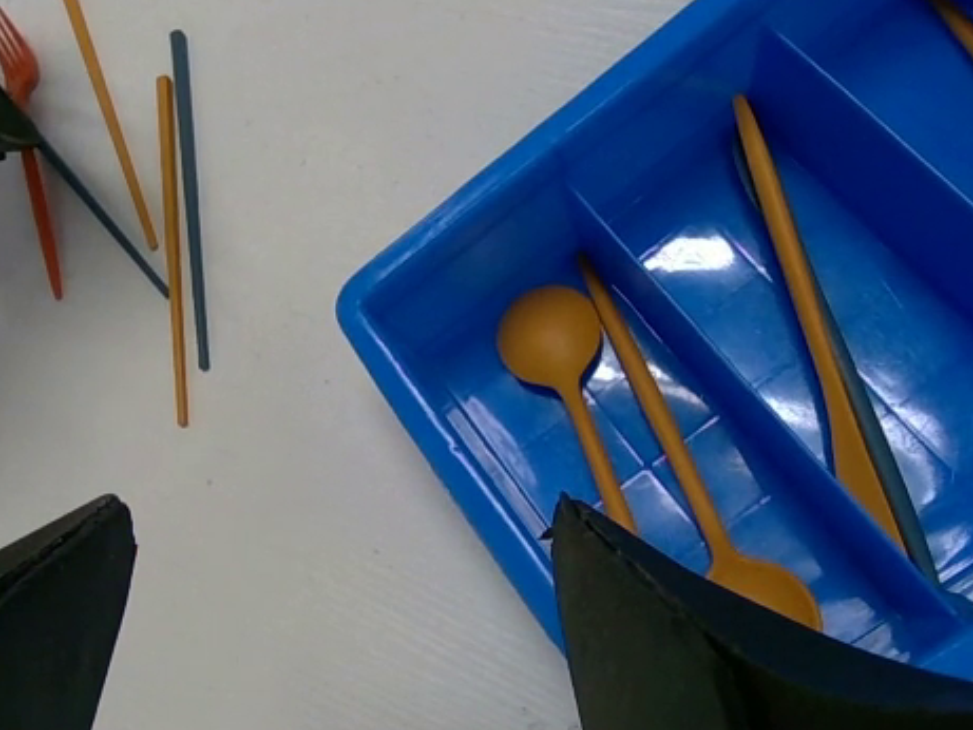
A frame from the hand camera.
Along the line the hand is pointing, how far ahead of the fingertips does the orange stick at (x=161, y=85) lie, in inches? That'd be 13 in.
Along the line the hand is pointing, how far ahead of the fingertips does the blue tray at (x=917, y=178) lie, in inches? That'd be 6 in.
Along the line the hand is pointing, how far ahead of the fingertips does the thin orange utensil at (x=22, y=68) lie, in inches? That'd be 14 in.
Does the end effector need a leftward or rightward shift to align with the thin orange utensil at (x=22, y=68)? Easy: left.
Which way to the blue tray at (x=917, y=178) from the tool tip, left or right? Looks like right.
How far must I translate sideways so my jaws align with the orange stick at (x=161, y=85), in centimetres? Looks like 11 cm to the left.
